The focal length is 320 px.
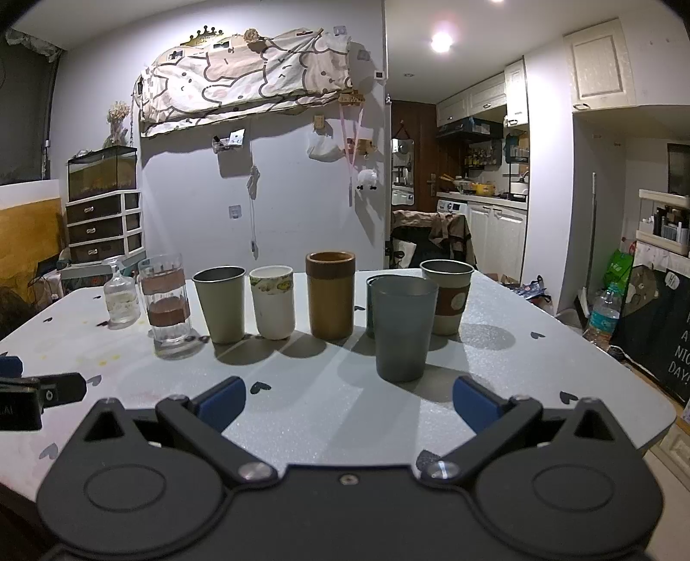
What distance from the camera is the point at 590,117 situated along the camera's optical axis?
114.5 cm

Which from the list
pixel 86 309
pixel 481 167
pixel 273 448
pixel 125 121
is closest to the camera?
pixel 273 448

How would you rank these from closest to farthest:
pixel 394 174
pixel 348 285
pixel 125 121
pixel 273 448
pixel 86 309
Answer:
pixel 273 448
pixel 348 285
pixel 86 309
pixel 125 121
pixel 394 174

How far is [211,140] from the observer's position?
1.158m

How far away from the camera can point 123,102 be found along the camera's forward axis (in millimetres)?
942

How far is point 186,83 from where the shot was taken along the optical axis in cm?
101.7

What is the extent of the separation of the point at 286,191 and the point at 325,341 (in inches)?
39.26

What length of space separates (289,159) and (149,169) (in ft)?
2.155

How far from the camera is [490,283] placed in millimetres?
721

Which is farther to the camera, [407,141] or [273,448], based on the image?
[407,141]

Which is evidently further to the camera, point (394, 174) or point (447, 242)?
point (394, 174)

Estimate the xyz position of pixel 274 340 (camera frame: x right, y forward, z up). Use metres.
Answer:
(-0.117, 0.465, -0.062)

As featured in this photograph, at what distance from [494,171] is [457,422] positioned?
3175 millimetres

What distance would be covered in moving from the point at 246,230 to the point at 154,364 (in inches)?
40.46

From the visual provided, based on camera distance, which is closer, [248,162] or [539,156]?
[248,162]

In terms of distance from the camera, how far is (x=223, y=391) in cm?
11.0

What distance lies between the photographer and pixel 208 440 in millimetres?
65

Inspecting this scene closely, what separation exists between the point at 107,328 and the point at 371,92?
4.247 feet

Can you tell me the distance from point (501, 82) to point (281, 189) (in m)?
1.963

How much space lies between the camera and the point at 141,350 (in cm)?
41.9

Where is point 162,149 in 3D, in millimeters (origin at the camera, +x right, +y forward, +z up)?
(-844, 1130, 665)

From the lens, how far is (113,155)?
0.938 m

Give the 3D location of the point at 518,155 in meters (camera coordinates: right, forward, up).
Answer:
(1.228, 1.972, 1.066)
